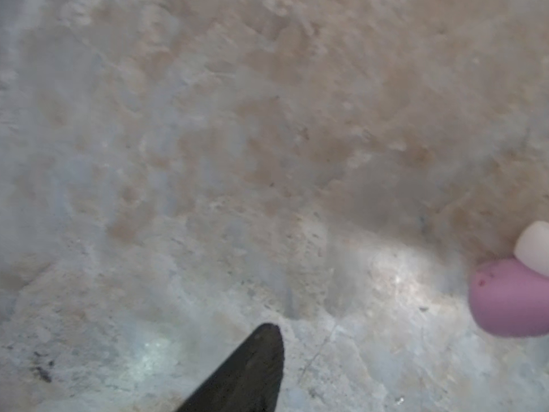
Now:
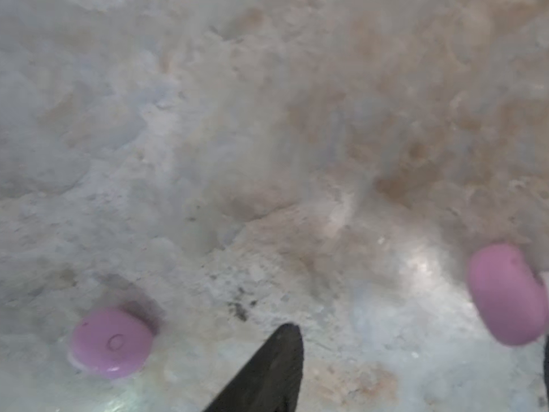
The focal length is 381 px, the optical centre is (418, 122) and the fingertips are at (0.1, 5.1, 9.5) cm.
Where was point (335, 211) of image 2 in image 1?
[85, 263]
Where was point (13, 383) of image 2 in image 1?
out of view
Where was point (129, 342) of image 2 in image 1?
out of view
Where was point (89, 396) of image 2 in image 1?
out of view
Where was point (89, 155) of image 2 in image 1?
out of view
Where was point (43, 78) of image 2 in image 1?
out of view
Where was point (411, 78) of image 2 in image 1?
[101, 133]
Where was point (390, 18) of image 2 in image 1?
[65, 86]
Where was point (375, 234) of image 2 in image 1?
[124, 275]
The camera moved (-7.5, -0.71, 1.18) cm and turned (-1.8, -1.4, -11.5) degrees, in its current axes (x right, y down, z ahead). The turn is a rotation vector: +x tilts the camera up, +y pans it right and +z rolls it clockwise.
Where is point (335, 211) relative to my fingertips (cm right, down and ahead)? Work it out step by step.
Match in image 1: (85, 263)
Lens distortion: small
Without the rotation = (85, 263) rotated by (1.8, 1.4, 11.5) degrees = (84, 181)
Disparity in x = 84 - 335 = -251 px
Pixels from centre = 84 - 418 = -334 px
Depth = (focal length · move right - pixels from centre · move ahead) / disparity = (381 · (-7.5) - (-334) · 1.18) / (-251) = (-2857.5 - (-394.12)) / (-251) = -2463.38 / (-251) = 9.8 cm
Right of the camera ≈ -2.1 cm
Down from the camera ≈ 2.1 cm
From the fingertips = (right, down, depth) - fingertips = (-2.1, 2.1, 9.8) - (0.1, 5.1, 9.5) = (-2.2, -3.0, 0.3) cm
Would closing now pinch that exact spot? no
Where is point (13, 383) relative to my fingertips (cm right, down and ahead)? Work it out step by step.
Match in image 1: out of view, so can't triangulate
Depth ≈ 14.3 cm
Right of the camera ≈ -15.3 cm
Down from the camera ≈ 9.1 cm
From the fingertips = (right, down, depth) - fingertips = (-15.3, 9.1, 14.3) - (0.1, 5.1, 9.5) = (-15.4, 4.0, 4.8) cm
Would closing now pinch that exact spot? no
